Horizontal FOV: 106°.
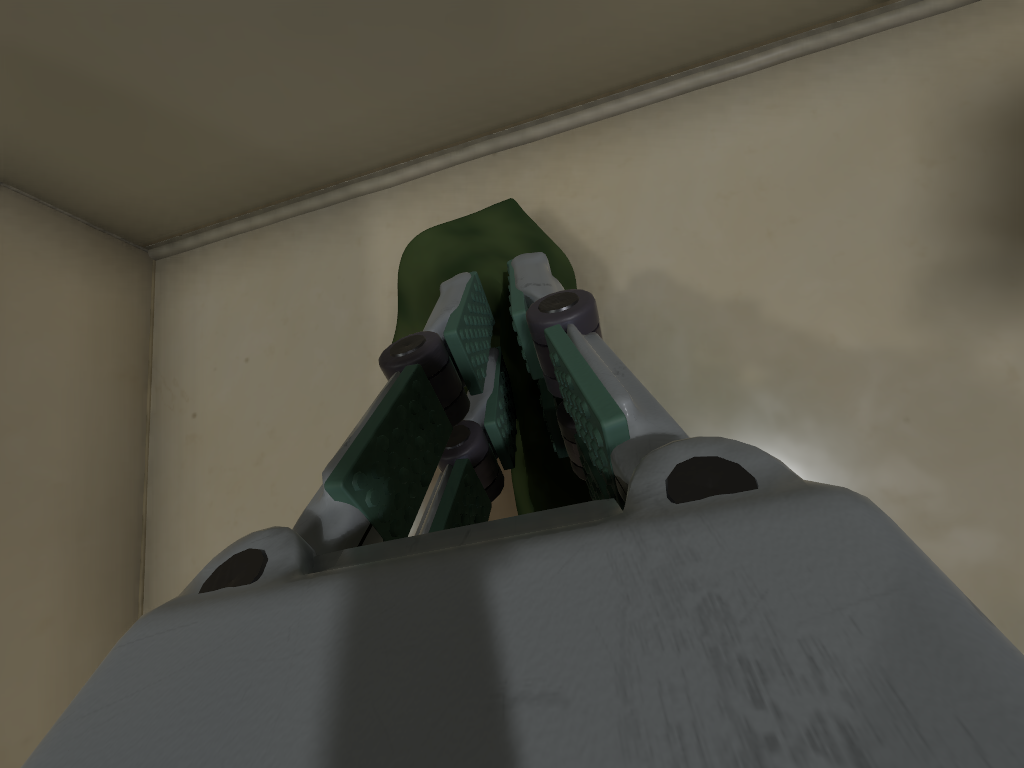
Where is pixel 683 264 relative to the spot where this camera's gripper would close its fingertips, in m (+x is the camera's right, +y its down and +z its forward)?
(0.082, -0.046, 0.055)

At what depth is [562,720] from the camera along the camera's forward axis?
0.083 feet

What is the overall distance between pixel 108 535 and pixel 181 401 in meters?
0.078

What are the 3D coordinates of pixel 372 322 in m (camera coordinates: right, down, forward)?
(-0.078, -0.035, 0.215)

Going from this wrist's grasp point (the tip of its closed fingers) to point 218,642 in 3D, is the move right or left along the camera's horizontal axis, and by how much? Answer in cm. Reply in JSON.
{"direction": "left", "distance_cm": 2.9}

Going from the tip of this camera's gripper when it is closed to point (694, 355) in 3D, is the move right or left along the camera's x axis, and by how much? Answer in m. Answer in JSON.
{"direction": "right", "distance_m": 0.083}

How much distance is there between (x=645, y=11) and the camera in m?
0.162

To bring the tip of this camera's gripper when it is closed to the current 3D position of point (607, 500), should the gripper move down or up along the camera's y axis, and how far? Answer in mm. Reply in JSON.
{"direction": "down", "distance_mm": 24}

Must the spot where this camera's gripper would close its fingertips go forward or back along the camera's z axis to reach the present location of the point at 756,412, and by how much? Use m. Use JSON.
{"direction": "forward", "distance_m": 0.037}

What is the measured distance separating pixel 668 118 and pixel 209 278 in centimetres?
28.9

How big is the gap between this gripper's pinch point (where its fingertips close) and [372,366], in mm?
112

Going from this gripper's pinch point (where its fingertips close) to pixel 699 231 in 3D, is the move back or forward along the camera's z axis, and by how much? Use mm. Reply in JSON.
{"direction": "forward", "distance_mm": 56}

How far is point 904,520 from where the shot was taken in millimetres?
149

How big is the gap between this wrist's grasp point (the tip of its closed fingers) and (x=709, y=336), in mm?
102

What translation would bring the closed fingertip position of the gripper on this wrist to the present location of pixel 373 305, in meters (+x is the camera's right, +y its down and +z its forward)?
(-0.079, -0.034, 0.088)

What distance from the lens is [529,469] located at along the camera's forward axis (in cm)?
11.8

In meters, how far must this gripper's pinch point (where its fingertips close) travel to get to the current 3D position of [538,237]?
0.072

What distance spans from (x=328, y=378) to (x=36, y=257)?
0.523 feet

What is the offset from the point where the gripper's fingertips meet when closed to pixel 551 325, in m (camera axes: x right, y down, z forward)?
(0.008, -0.001, -0.049)

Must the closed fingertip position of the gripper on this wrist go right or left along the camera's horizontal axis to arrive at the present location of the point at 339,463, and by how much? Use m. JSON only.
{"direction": "left", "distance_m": 0.028}
